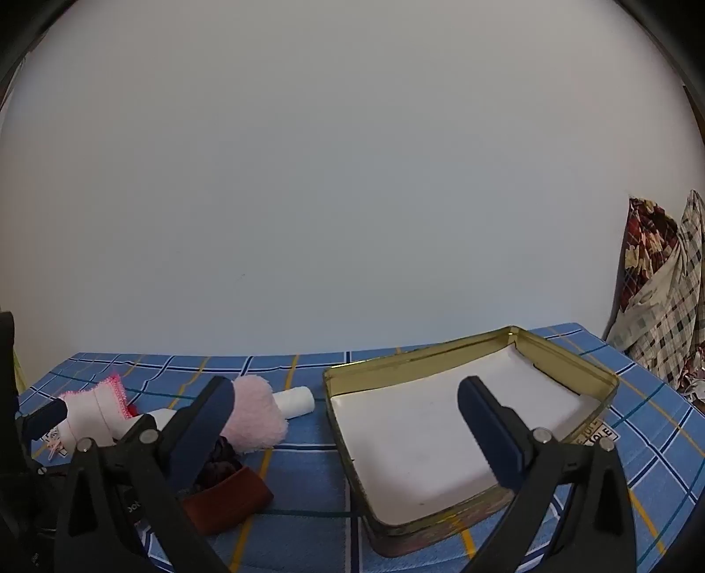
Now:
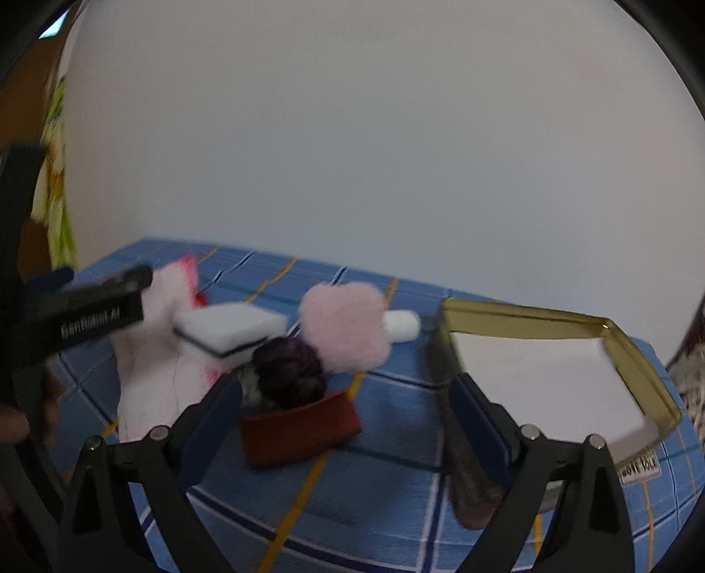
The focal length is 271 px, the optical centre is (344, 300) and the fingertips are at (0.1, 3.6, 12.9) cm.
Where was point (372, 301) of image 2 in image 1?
[257, 390]
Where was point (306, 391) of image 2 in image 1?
[219, 473]
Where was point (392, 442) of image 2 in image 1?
[303, 500]
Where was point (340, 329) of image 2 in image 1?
[238, 419]
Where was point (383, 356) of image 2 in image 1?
[281, 432]
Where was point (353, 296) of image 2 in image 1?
[243, 389]
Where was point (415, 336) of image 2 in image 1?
[312, 407]
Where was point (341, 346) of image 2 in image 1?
[243, 432]
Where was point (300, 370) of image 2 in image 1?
[213, 457]
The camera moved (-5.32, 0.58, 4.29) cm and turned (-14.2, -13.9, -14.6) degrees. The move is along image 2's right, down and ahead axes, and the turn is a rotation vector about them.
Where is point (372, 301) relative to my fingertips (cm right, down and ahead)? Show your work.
Match in image 1: (257, 390)
Lens distortion: too large to triangulate
Depth by eye ~ 20.7 cm
Right of the camera = (x - centre x) * depth / focal length = (372 - 344) * 20.7 / 271 = 2.1 cm
Down from the camera = (y - centre y) * depth / focal length = (301 - 300) * 20.7 / 271 = 0.1 cm
From the fingertips = (right, down, depth) - fingertips = (2.1, 0.1, 20.7) - (0.1, 3.6, 12.9) = (2.0, -3.5, 7.8) cm
Between the fingers? no
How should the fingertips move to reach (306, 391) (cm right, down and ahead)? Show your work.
Match in image 1: (219, 473)
Lens distortion: too large to triangulate
Depth by eye ~ 16.4 cm
Right of the camera ~ -2.4 cm
Down from the camera ~ 5.8 cm
From the fingertips = (right, down, depth) - fingertips = (-2.4, 5.8, 16.4) - (0.1, 3.6, 12.9) = (-2.5, 2.2, 3.5) cm
Between the fingers? no
